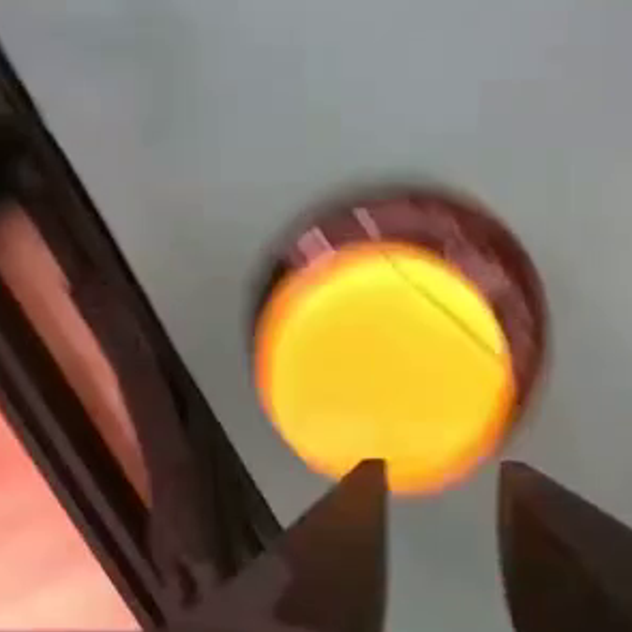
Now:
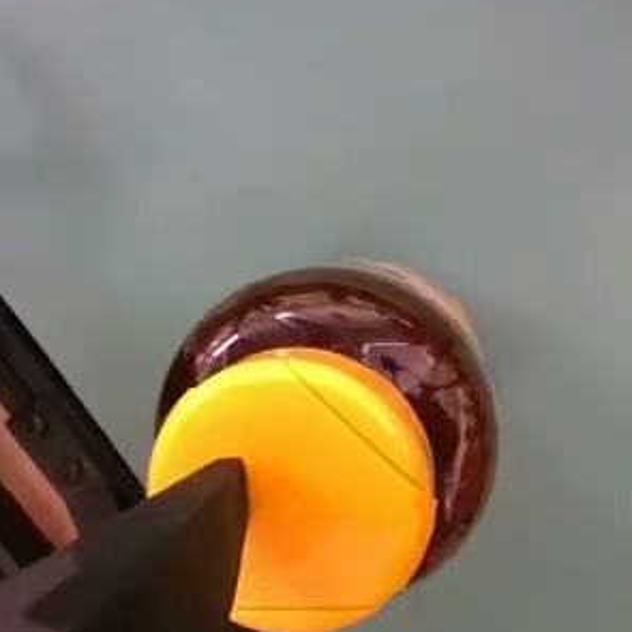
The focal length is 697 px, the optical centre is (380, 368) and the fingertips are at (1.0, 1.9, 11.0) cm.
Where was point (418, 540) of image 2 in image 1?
[501, 417]
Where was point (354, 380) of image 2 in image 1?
[449, 275]
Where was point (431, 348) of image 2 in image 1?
[501, 266]
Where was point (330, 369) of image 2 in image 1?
[430, 266]
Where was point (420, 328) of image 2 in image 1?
[493, 250]
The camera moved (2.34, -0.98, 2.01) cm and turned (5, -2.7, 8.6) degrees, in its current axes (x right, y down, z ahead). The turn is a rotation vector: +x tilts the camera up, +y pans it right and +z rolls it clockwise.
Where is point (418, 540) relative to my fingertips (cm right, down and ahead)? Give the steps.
In image 1: (501, 417)
Lens distortion: small
Without the rotation = (501, 417) rotated by (-5, 2.7, -8.6) degrees = (547, 458)
Shift in x = 547 - 418 = 129 px
Pixels from centre = 547 - 380 = 167 px
Depth = (focal length × move right - pixels from centre × move ahead) / shift = (697 × 2.34 - 167 × 2.01) / 129 = (1630.98 - 335.67) / 129 = 1295.31 / 129 = 10.0 cm
Right of the camera = (x - centre x) × depth / focal length = (418 - 380) × 10.0 / 697 = 0.5 cm
Down from the camera = (y - centre y) × depth / focal length = (540 - 368) × 10.0 / 697 = 2.5 cm
Offset = (right, down, depth) - fingertips = (0.5, 2.5, 10.0) - (1.0, 1.9, 11.0) = (-0.5, 0.6, -1.0) cm
Between the fingers? yes
